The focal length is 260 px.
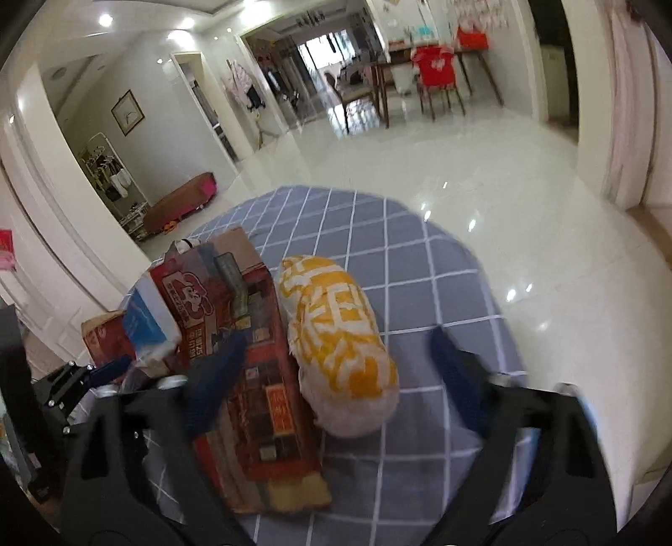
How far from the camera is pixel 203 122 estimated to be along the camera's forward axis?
2585mm

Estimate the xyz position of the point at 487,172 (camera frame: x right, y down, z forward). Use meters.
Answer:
(0.934, -0.555, 1.348)

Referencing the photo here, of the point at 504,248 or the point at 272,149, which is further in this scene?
the point at 272,149

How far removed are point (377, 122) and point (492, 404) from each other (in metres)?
3.110

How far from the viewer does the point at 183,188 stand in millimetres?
2832

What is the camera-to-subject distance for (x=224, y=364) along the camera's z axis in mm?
86

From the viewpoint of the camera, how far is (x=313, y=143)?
2895mm

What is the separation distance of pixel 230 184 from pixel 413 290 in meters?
3.480

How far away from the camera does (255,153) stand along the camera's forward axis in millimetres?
3716

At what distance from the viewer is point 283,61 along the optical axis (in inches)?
142.29

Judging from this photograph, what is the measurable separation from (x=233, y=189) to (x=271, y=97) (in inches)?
81.10

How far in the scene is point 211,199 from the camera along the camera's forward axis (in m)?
2.984

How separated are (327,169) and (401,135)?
792 millimetres

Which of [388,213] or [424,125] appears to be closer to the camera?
[388,213]

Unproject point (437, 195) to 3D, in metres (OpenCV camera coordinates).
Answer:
(0.568, -0.381, 1.366)

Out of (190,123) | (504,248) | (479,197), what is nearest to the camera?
(504,248)

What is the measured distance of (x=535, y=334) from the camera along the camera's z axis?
661mm
